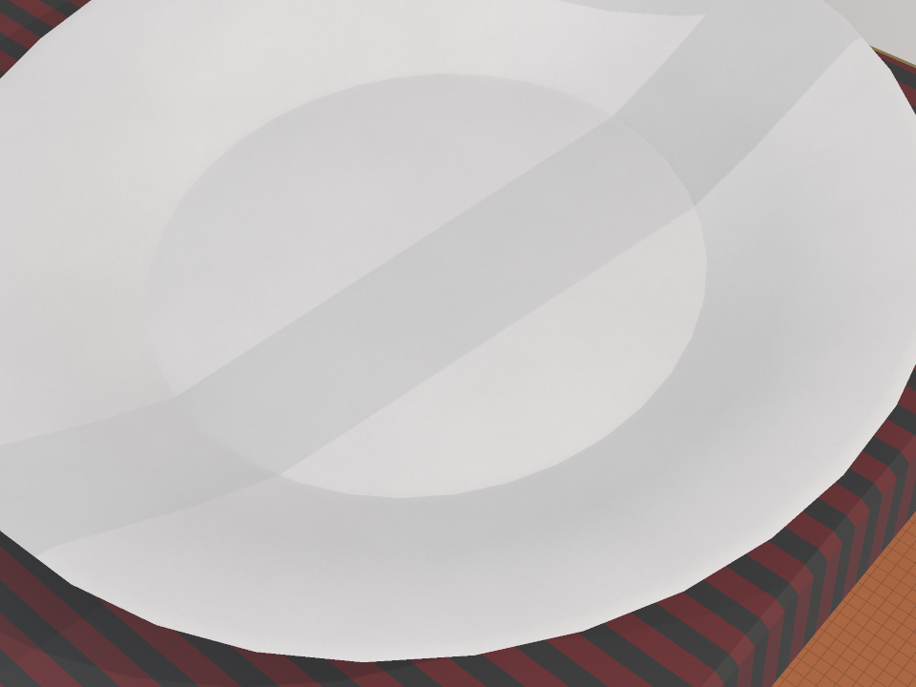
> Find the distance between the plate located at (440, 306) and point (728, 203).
6.2 cm
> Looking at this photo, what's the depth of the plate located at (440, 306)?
32.3 cm
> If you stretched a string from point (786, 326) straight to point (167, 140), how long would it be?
13.9 cm
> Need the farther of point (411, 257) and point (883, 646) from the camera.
point (883, 646)
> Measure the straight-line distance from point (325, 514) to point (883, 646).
77.9 cm
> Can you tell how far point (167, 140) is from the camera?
35.4 cm
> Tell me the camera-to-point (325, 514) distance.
29.1 cm
